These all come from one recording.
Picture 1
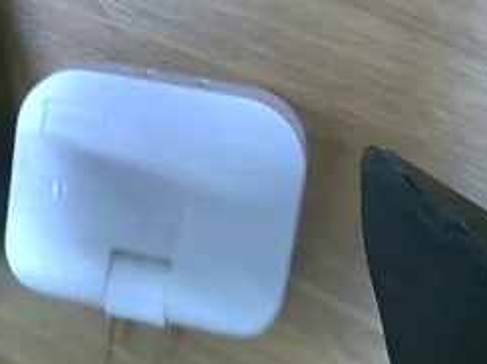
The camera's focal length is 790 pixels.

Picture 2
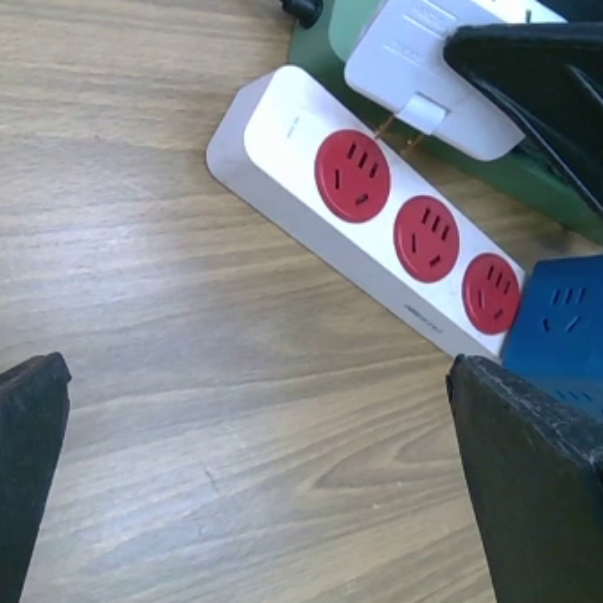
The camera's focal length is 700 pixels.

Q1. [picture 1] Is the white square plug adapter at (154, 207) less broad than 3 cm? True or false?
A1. False

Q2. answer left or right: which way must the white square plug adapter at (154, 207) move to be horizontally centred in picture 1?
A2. Right

